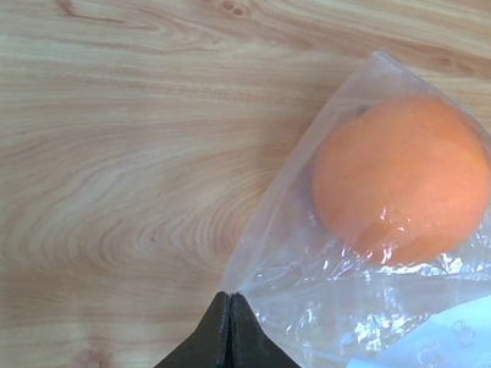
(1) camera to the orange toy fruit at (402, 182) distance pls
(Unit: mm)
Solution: About 191 mm.
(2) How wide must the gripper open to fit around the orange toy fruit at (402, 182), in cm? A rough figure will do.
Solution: Something like 7 cm.
